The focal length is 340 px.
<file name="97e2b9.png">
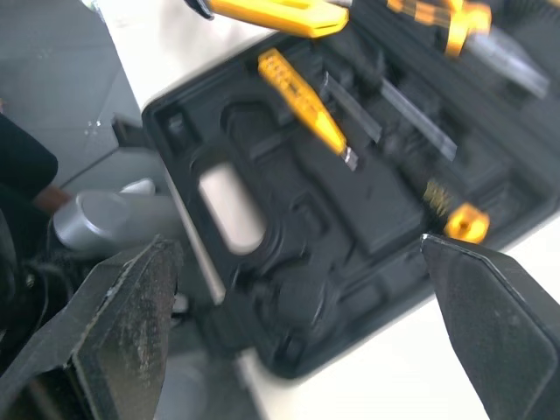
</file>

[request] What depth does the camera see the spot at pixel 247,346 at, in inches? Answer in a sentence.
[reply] It's 7.2in away.
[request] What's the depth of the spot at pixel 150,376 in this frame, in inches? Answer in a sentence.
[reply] The spot at pixel 150,376 sits about 2.8in away.
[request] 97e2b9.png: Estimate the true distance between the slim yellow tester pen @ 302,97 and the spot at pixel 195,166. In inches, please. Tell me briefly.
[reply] About 3.6in, straight-line.
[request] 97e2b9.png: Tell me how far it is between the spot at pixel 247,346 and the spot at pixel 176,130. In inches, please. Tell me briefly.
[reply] Somewhere around 6.9in.
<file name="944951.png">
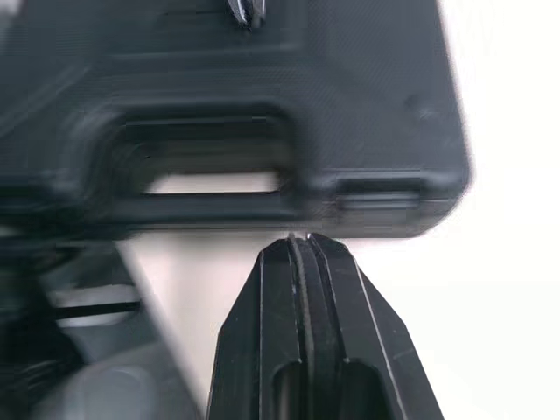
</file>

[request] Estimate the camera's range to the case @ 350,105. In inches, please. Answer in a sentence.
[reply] I'd estimate 5.8in.
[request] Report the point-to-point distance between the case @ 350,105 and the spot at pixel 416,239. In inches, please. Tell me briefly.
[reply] Around 3.1in, point to point.
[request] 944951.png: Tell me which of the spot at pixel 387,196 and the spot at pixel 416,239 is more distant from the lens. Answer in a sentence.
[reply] The spot at pixel 416,239 is further away.
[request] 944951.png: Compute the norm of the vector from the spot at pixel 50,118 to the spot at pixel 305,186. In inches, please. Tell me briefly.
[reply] Around 4.6in, point to point.
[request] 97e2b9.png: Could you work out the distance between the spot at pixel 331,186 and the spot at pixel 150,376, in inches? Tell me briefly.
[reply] Just about 6.6in.
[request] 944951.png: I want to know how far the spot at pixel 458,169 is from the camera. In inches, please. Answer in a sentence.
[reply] It's about 5.4in away.
